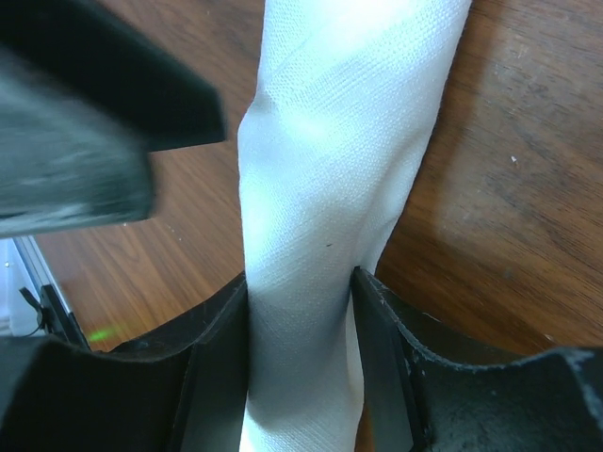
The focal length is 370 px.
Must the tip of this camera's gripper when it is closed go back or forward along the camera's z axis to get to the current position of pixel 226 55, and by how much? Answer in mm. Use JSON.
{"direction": "forward", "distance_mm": 41}

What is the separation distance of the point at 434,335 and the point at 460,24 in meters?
0.091

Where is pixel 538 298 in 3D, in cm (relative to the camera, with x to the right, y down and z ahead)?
(7.0, 2.0, 11.1)

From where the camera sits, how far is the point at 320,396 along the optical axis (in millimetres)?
134

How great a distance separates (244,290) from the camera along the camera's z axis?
0.393 feet

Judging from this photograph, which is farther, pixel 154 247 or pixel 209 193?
pixel 154 247

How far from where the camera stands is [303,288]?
120 millimetres

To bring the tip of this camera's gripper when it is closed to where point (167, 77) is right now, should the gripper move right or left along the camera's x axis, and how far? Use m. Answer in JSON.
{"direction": "left", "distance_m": 0.030}

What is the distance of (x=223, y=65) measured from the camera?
0.193m

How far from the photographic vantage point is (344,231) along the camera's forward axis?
0.119 meters

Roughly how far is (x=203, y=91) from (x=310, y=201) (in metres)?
0.045

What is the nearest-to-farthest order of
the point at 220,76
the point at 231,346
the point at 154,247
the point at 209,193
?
the point at 231,346 < the point at 220,76 < the point at 209,193 < the point at 154,247

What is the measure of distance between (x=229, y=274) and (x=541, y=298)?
6.14 inches

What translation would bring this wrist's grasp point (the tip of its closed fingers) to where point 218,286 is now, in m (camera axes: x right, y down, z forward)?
(-0.054, 0.015, 0.075)

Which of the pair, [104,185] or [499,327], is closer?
[104,185]

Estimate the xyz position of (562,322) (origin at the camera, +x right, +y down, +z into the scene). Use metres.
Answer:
(0.075, 0.027, 0.108)

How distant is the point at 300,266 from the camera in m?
0.118

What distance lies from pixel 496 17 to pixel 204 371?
125 millimetres

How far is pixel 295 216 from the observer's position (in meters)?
0.116

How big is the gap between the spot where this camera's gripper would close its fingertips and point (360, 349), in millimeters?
35

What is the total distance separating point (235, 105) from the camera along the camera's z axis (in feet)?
0.628

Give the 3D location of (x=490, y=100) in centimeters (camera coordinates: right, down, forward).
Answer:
(5.6, -4.0, 11.3)

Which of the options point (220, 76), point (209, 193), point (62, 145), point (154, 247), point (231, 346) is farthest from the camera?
point (154, 247)

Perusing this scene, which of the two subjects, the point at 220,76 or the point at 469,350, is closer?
the point at 469,350

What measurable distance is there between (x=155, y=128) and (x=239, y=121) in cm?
10.9

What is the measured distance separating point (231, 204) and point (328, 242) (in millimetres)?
101

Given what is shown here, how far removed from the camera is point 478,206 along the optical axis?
4.70 inches
